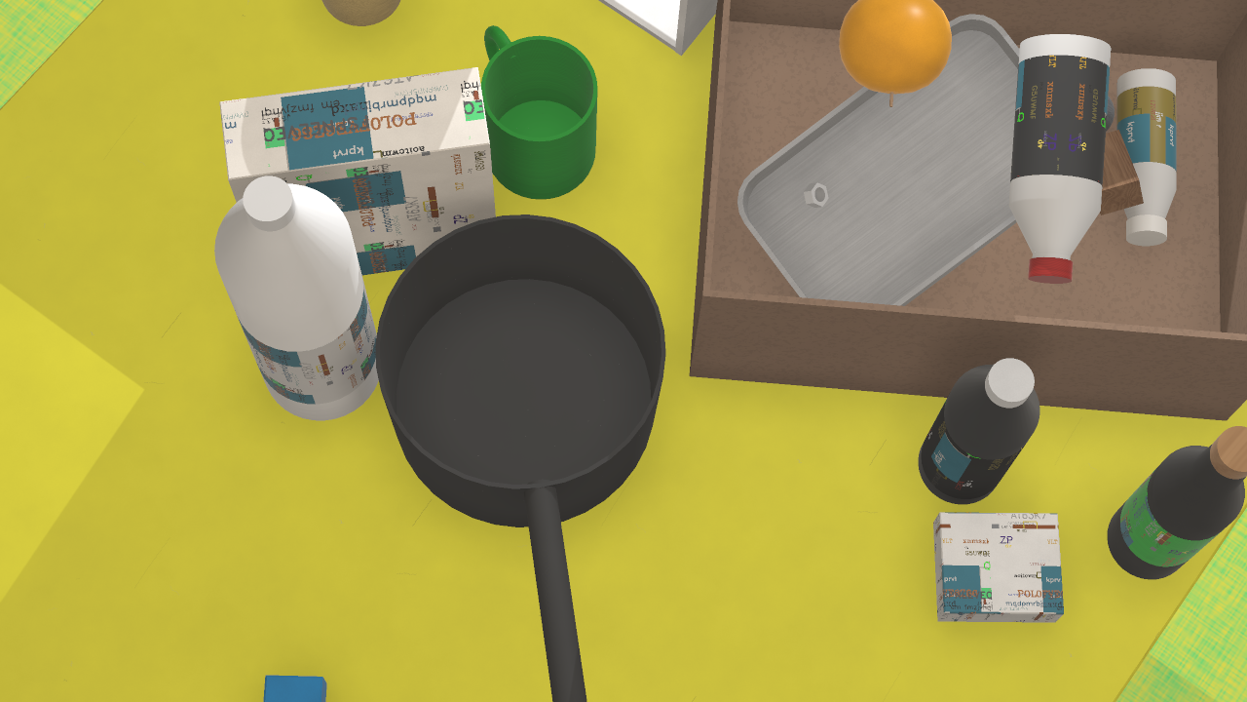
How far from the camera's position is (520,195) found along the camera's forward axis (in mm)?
1656

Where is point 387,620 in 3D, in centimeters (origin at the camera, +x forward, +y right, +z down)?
(154.7, -16.8, 19.2)

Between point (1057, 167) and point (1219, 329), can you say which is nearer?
point (1057, 167)

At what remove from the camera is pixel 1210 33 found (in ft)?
5.462

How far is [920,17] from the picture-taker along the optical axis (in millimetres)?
1507

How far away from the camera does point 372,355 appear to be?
155.3 centimetres

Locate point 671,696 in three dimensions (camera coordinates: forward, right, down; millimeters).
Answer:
(1534, 34, 244)

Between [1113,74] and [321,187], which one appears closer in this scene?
[321,187]

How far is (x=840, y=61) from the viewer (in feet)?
5.569

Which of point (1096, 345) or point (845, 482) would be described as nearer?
point (1096, 345)

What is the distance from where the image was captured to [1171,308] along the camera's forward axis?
163.6cm

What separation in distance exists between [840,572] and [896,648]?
6.7 centimetres

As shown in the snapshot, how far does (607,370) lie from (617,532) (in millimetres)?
122

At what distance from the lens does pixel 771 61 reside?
5.564ft

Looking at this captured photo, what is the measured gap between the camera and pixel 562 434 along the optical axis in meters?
1.591

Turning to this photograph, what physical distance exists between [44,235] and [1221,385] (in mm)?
873

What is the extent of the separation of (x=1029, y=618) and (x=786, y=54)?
0.477m
